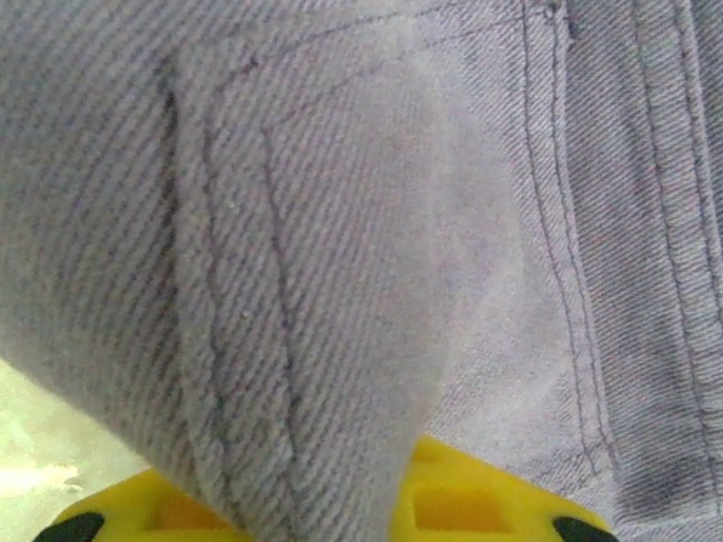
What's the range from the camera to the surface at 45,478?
The surface at 45,478 sits about 0.174 meters away.
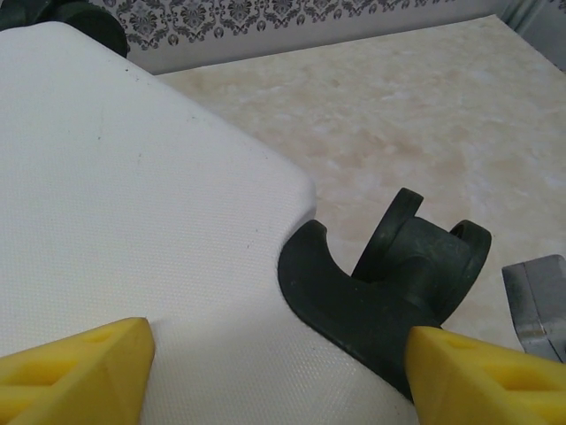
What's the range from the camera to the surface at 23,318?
The surface at 23,318 sits about 0.096 meters away.
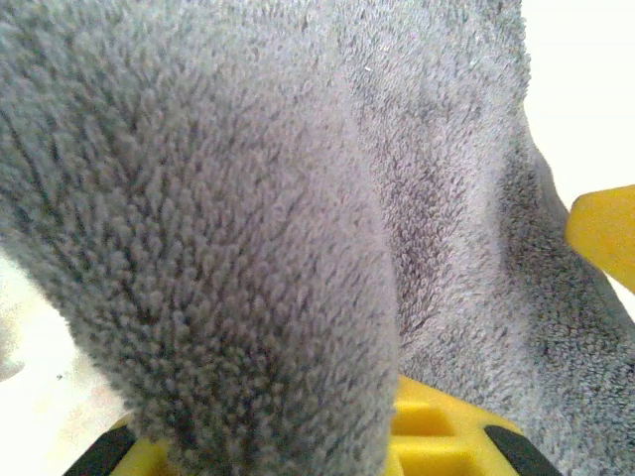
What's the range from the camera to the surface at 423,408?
The surface at 423,408 sits about 0.069 meters away.
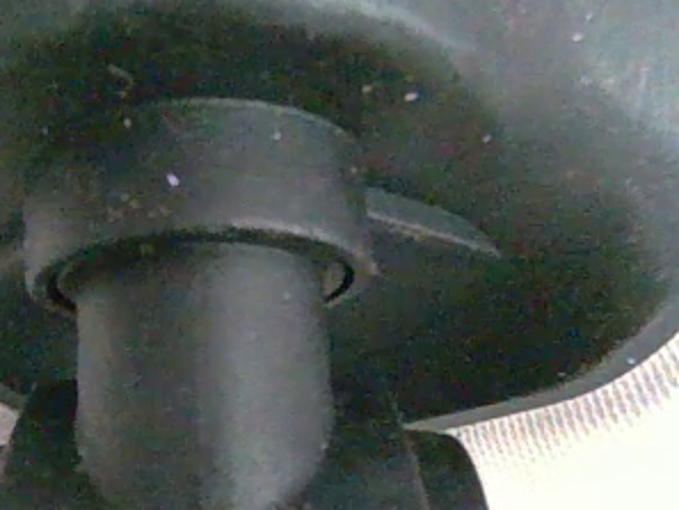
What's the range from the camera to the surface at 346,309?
The surface at 346,309 sits about 0.075 meters away.
